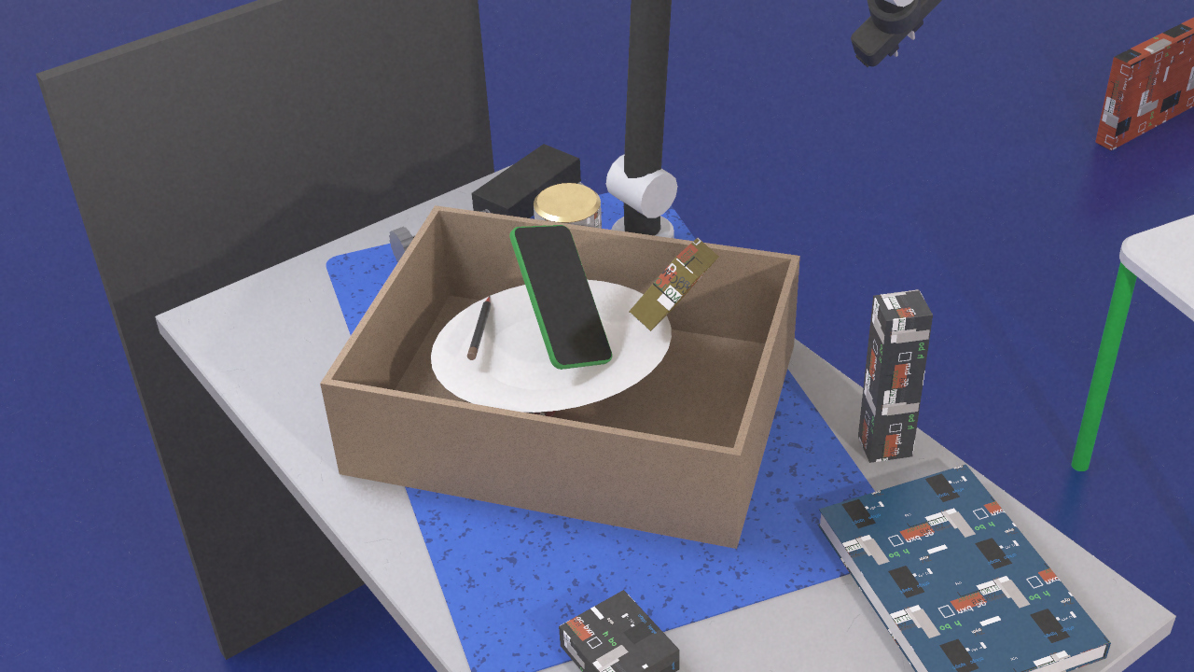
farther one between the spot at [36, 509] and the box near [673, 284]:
the spot at [36, 509]
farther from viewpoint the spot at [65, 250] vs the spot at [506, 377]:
the spot at [65, 250]
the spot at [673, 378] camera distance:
1.52 meters
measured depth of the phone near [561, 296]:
1.42 meters
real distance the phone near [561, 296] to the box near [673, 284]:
0.11 meters
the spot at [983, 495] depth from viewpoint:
1.35 meters
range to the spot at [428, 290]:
1.57 meters
